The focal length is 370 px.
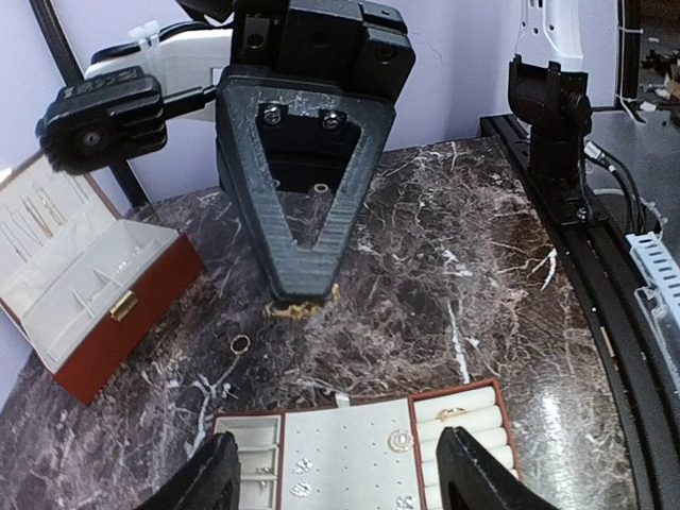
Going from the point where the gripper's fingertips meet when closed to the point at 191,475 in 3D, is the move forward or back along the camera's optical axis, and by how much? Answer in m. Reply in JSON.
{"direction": "back", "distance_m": 0.028}

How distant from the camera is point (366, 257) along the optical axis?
1.251 ft

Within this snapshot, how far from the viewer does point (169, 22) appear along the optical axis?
49.4 centimetres

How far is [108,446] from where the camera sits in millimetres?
275

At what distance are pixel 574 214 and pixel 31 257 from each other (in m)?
0.694

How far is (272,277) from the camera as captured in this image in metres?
0.106

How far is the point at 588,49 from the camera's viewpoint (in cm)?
46.1

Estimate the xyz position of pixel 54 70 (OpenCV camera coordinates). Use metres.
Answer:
(-0.545, -0.366, 0.508)

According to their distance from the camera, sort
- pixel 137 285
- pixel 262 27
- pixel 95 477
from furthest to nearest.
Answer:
pixel 137 285, pixel 95 477, pixel 262 27

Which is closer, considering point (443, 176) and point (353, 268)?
point (353, 268)

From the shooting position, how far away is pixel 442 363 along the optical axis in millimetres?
267

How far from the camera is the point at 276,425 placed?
0.241m

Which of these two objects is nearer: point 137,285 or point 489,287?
point 489,287

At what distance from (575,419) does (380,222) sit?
0.292 m

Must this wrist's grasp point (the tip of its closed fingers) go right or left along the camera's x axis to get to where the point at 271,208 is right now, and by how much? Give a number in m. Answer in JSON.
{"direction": "left", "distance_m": 0.021}

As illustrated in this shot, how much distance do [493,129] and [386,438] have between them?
50.3 centimetres

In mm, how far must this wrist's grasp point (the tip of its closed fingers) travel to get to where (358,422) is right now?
147

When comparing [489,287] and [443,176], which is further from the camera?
[443,176]

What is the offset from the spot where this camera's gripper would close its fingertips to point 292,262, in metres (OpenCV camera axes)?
(-0.014, -0.052, 0.014)

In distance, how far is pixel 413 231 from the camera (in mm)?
392

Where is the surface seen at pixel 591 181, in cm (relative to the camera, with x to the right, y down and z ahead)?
(32.0, -9.3, 36.4)

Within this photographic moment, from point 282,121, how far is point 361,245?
28.2 cm

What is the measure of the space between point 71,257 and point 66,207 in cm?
7.6

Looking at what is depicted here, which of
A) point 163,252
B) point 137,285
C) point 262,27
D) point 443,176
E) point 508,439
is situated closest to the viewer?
point 262,27

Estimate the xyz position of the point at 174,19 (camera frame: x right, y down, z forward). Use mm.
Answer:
(-266, -403, 491)

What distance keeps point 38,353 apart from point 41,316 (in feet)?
0.398

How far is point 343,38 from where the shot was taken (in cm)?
11.3
